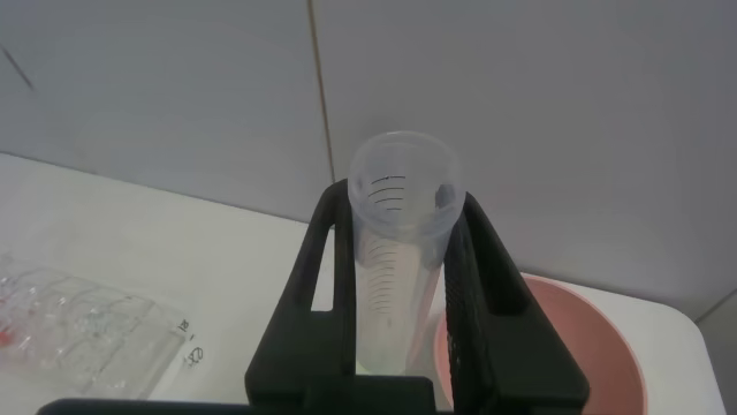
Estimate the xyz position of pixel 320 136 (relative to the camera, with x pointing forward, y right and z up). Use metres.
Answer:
(0.374, -0.045, 0.075)

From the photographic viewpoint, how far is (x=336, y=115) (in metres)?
0.35

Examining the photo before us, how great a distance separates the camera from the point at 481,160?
335 mm

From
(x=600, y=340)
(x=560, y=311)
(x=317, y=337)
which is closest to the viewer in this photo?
(x=317, y=337)

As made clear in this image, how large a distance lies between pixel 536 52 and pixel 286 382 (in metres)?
0.27

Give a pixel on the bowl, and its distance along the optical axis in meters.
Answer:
(582, 345), 0.315 meters

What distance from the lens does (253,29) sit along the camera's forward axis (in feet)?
1.01

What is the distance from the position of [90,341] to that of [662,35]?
0.53 meters

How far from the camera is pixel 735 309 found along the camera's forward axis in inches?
14.39

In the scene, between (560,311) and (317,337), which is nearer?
(317,337)

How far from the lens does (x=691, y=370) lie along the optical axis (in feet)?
1.12

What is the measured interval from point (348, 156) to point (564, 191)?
0.671ft

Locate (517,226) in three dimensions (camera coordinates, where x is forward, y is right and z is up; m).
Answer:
(0.378, 0.154, -0.015)

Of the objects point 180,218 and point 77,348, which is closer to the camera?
point 77,348

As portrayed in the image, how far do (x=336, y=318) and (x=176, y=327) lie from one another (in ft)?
1.23

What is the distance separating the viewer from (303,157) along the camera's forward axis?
402 millimetres

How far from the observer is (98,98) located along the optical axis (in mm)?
438

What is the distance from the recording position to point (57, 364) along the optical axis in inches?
14.25
